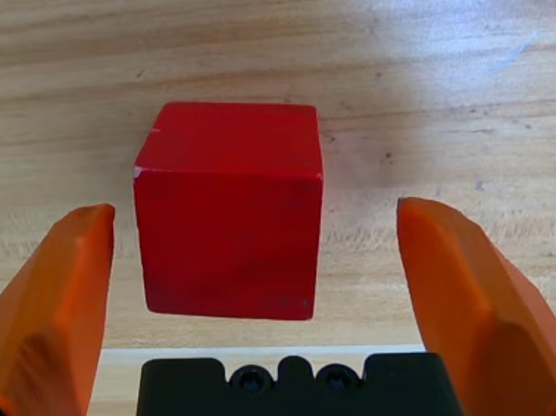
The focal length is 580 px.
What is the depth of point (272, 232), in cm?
11.9
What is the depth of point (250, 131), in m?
0.13
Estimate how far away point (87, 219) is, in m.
0.13
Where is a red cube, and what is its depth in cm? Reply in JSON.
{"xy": [227, 174], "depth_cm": 11.3}
